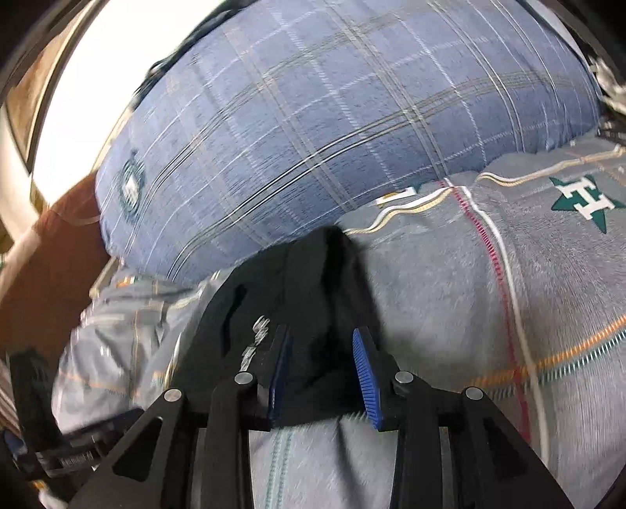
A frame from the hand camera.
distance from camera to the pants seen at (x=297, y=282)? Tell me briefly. 0.184 m.
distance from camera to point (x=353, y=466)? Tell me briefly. 0.110 m.
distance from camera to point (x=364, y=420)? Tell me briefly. 0.129 m.
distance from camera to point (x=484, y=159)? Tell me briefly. 0.267 m.
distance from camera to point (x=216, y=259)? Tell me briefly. 0.444 m.
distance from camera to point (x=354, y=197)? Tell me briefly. 0.347 m.
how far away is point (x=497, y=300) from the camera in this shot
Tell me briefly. 0.124 m from the camera.
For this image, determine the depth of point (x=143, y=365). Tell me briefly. 0.366 m or so.
